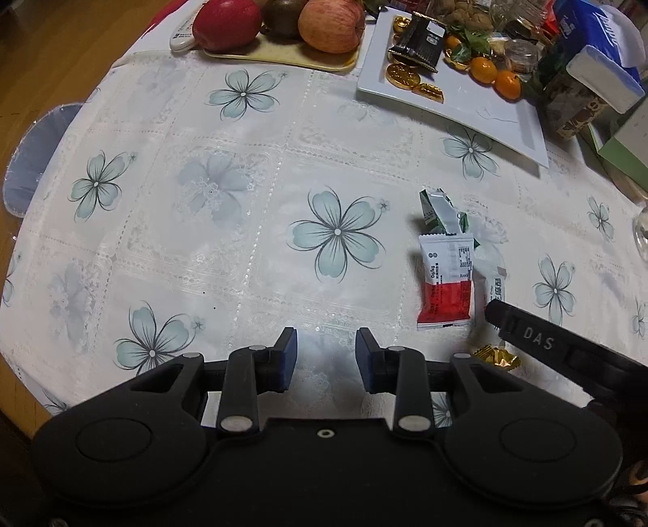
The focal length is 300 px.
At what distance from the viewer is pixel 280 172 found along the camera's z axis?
0.254m

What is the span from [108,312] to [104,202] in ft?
0.351

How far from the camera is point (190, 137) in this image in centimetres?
25.3

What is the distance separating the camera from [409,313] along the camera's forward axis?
238 mm

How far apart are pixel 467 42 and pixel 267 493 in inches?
18.19

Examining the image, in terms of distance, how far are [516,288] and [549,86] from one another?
0.299 metres

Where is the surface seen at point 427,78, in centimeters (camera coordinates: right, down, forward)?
(12.1, -22.5, 30.4)

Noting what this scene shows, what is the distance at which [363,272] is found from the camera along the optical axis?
242mm

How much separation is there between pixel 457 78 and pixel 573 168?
21.4 cm

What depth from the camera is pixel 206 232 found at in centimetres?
23.5

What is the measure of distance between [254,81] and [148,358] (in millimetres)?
290

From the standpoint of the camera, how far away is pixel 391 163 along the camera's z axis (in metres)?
0.269

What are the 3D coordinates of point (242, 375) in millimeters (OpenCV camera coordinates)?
(-25, 33, 83)

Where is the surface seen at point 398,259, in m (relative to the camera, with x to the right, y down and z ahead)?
(0.059, -0.004, 0.248)

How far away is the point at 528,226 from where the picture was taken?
0.275 m

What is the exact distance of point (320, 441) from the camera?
0.056 m

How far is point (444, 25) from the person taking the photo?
0.313m

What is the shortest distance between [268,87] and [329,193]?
14.4 cm

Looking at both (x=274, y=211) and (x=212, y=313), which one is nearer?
(x=212, y=313)

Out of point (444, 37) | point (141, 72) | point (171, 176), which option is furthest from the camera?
point (444, 37)

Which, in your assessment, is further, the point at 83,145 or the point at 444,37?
the point at 444,37

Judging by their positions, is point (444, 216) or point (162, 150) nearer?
point (444, 216)

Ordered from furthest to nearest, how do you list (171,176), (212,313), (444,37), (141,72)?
(444,37)
(141,72)
(171,176)
(212,313)
